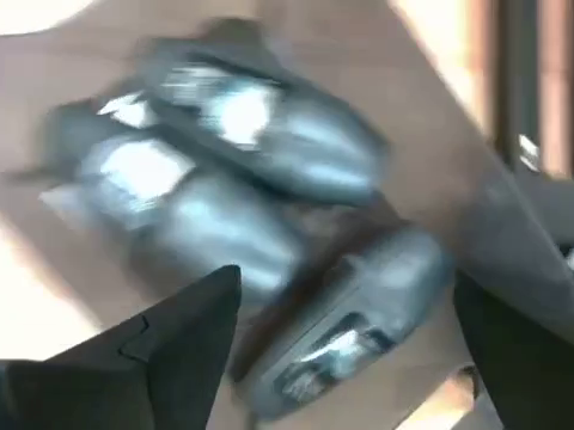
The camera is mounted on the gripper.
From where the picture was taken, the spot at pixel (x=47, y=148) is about 17.5 cm away.
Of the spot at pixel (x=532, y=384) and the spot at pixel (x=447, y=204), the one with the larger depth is the spot at pixel (x=447, y=204).
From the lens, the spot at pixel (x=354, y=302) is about 15.1 cm away.
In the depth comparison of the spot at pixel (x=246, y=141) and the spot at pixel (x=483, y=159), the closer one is the spot at pixel (x=246, y=141).
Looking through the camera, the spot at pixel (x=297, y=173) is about 15.7 cm away.
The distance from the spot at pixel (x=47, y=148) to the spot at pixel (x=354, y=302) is 14.8 cm.
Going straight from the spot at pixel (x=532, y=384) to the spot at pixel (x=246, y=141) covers 12.4 cm.
